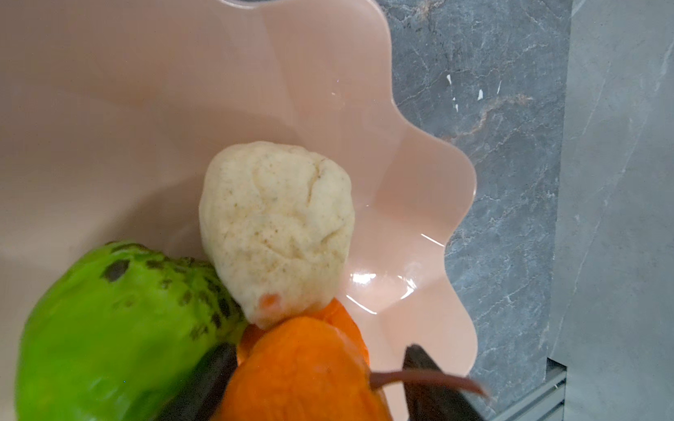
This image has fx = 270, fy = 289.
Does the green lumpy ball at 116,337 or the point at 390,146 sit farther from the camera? The point at 390,146 is the more distant one.
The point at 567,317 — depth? Roughly 0.428 metres.
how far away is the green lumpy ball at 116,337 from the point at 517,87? It comes to 0.382 metres.
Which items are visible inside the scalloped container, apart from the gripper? A green lumpy object, a cream-coloured lump and an orange object with a stem.
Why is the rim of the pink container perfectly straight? It is not straight; the rim is wavy.
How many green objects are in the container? One.
